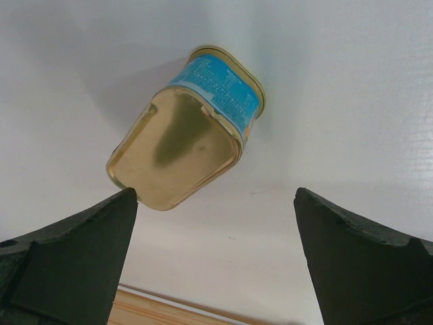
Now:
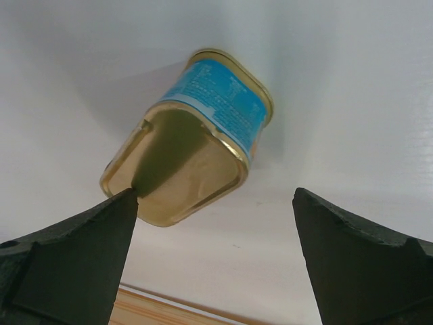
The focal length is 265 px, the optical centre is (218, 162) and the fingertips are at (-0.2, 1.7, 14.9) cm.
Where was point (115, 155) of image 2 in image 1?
[122, 140]
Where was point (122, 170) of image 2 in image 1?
[128, 154]
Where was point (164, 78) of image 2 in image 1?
[166, 73]
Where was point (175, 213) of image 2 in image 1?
[175, 196]
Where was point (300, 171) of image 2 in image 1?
[290, 159]
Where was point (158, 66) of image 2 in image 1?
[162, 62]
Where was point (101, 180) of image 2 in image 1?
[107, 165]
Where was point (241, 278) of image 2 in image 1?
[237, 273]
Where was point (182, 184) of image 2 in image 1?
[182, 166]
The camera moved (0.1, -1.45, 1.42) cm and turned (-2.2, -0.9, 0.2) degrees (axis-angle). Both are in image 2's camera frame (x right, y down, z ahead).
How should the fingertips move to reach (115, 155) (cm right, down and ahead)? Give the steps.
Match in image 1: (122, 140)
Lens distortion: small
Without the rotation = (122, 140) rotated by (2.2, 0.9, -0.2) degrees = (126, 130)
Parallax in y = 130 − 155 = -25 px
Pixels from centre = 130 − 162 = -32 px
Depth = (focal length × move down − pixels from centre × move ahead) / parallax = (265 × (-1.45) − (-32) × 1.42) / (-25) = (-384.25 − (-45.44)) / (-25) = -338.81 / (-25) = 13.6 cm
Right of the camera = (x − centre x) × depth / focal length = (115 − 218) × 13.6 / 265 = -5.3 cm
Down from the camera = (y − centre y) × depth / focal length = (155 − 162) × 13.6 / 265 = -0.4 cm
From the fingertips = (right, down, depth) − fingertips = (-5.3, -0.4, 13.6) − (-0.2, 1.7, 14.9) = (-5.1, -2.1, -1.3) cm
Between the fingers? no
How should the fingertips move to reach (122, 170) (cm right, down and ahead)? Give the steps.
Match in image 1: (128, 154)
Lens distortion: small
Without the rotation = (128, 154) rotated by (2.2, 0.9, -0.2) degrees = (132, 144)
Parallax in y = 144 − 170 = -26 px
Pixels from centre = 144 − 162 = -18 px
Depth = (focal length × move down − pixels from centre × move ahead) / parallax = (265 × (-1.45) − (-18) × 1.42) / (-26) = (-384.25 − (-25.56)) / (-26) = -358.69 / (-26) = 13.8 cm
Right of the camera = (x − centre x) × depth / focal length = (122 − 218) × 13.8 / 265 = -5.0 cm
Down from the camera = (y − centre y) × depth / focal length = (170 − 162) × 13.8 / 265 = 0.4 cm
From the fingertips = (right, down, depth) − fingertips = (-5.0, 0.4, 13.8) − (-0.2, 1.7, 14.9) = (-4.8, -1.3, -1.1) cm
Between the fingers? maybe
